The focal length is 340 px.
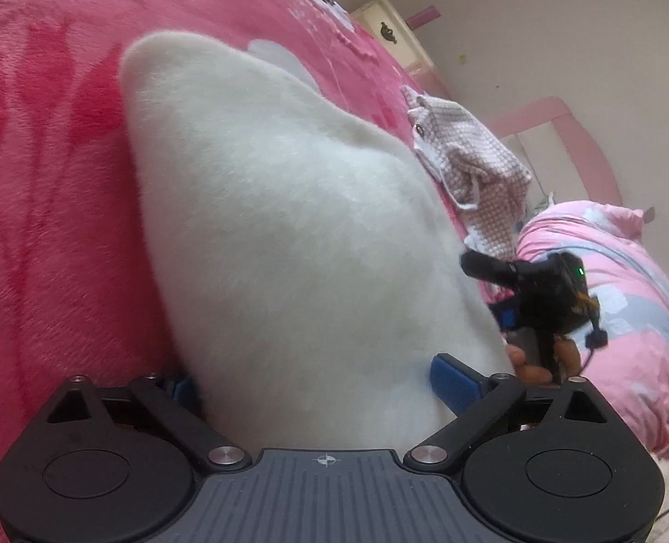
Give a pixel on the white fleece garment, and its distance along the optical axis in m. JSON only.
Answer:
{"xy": [280, 230], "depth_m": 0.109}

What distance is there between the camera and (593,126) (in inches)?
43.20

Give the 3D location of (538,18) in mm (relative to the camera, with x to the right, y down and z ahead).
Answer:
(1027, -1272, 1131)

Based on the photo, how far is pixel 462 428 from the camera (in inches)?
2.77

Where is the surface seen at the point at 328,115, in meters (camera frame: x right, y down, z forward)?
(-0.003, -0.083, 0.171)

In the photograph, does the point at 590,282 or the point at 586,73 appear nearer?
the point at 590,282

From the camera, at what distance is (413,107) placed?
649mm

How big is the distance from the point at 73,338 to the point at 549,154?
1.582 metres

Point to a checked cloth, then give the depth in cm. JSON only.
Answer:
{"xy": [472, 167], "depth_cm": 62.3}

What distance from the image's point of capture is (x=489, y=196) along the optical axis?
0.635 metres

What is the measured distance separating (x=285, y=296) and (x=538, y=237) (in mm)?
1055

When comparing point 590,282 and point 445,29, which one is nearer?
point 590,282

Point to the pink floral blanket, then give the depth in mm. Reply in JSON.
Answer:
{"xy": [37, 202], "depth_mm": 89}

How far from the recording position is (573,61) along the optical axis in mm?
1089

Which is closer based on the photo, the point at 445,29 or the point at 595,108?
the point at 595,108

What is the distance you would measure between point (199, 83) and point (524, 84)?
170.0cm

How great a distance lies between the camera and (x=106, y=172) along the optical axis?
0.386 ft

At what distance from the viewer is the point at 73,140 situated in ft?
0.348

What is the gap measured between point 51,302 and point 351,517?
4.35 inches

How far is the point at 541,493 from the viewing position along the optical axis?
0.044 meters
